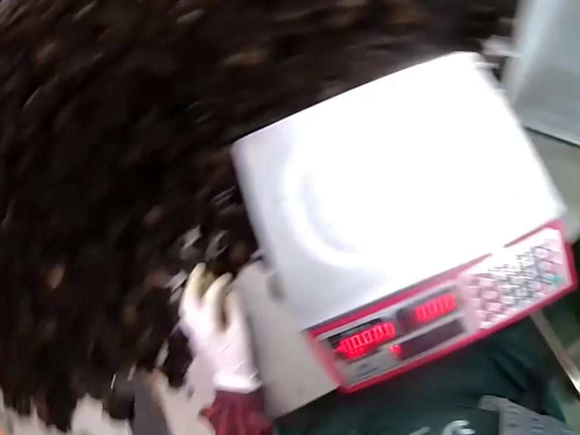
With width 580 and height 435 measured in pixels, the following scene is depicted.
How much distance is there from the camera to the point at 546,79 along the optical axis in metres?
0.380

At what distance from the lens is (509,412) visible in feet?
0.800

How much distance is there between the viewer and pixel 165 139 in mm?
538

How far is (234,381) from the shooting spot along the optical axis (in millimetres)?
445

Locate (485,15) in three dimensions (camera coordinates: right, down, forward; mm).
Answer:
(281, -317, 475)

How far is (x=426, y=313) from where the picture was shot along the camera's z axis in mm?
378

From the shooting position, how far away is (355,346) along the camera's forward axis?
0.395 meters

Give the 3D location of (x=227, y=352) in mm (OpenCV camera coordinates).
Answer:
(-88, 164, 457)

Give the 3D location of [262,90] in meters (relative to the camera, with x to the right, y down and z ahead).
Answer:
(-0.046, -0.170, 0.514)

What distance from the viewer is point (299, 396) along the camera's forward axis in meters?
0.475

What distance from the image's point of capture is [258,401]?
1.519 feet

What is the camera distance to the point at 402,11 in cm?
45.5

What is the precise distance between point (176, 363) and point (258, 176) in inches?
11.89
